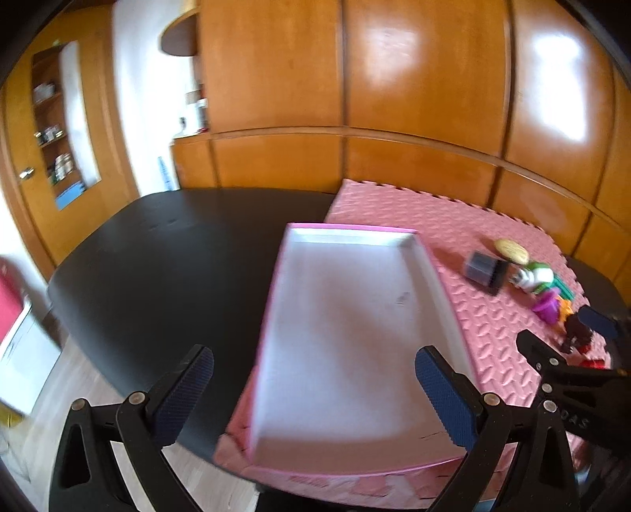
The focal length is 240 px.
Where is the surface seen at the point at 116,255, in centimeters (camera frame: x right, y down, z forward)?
(-45.5, -4.2, 42.2)

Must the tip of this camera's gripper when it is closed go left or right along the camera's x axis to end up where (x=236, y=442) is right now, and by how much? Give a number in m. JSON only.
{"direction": "left", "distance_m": 0.061}

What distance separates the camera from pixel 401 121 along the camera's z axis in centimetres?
42.3

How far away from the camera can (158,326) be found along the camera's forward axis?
27.5 centimetres

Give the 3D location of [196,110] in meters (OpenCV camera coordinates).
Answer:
(-0.391, -0.551, 0.603)

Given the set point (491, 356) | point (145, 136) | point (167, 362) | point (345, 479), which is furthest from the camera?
point (145, 136)

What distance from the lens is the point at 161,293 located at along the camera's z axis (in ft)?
1.059

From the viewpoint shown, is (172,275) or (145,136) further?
(145,136)

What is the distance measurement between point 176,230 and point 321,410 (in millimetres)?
479

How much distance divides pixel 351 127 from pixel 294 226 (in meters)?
0.323

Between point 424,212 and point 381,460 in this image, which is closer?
point 381,460

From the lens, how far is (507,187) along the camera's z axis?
16.44 inches

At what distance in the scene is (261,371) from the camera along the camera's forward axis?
179mm

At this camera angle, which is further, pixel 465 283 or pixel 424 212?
pixel 424 212

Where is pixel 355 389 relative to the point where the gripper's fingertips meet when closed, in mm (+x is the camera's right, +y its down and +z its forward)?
(37, 64, 58)

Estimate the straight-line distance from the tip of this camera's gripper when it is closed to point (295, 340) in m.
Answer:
0.101

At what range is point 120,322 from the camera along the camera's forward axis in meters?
0.281

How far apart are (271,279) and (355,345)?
15.7 centimetres

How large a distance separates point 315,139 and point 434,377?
0.560m

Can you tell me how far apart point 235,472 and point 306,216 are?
1.424 ft

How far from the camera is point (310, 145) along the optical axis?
52.4cm

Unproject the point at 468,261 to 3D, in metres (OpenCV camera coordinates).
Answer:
(0.211, -0.017, 0.281)

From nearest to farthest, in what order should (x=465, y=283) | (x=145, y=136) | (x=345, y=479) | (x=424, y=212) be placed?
(x=345, y=479) < (x=465, y=283) < (x=424, y=212) < (x=145, y=136)

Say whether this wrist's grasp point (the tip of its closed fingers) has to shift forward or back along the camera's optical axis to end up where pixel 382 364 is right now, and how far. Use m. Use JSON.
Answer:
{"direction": "forward", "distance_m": 0.075}

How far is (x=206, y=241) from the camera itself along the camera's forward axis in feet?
1.398

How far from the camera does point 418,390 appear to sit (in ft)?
0.602

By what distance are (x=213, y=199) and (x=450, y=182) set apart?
23.54 inches
